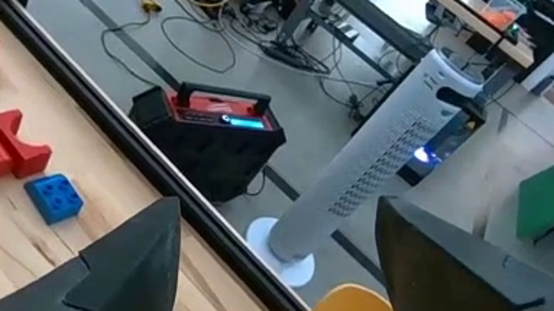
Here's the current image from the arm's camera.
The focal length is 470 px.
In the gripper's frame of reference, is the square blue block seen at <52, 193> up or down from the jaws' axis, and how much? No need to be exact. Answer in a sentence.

You'd move 14cm down.

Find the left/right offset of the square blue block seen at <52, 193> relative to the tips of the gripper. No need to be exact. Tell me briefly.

17cm to the left, roughly.

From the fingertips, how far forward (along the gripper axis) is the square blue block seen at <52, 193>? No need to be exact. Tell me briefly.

Around 28cm forward.

